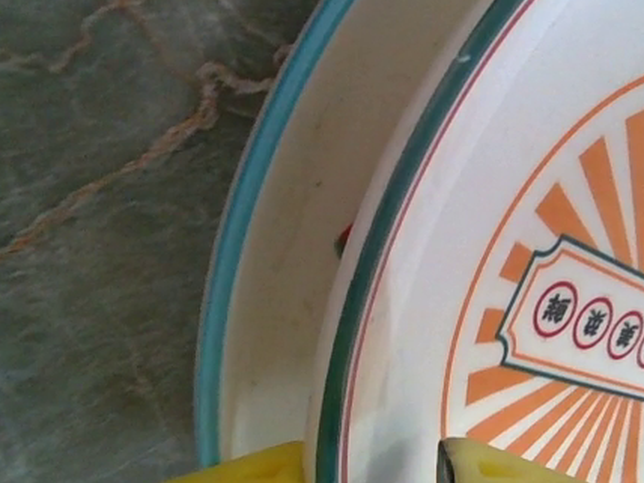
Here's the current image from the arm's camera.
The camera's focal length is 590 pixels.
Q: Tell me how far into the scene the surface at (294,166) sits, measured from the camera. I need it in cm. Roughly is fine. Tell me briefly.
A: In this image, the depth of the surface at (294,166) is roughly 9 cm.
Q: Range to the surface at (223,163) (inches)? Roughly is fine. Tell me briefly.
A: The surface at (223,163) has a depth from the camera of 4 in.
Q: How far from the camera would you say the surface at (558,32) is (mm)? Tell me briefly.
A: The depth of the surface at (558,32) is 86 mm.
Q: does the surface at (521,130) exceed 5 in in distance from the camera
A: No.
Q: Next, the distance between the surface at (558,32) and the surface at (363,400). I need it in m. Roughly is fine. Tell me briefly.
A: Between the surface at (558,32) and the surface at (363,400), the distance is 0.06 m.
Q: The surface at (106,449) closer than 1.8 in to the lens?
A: No.
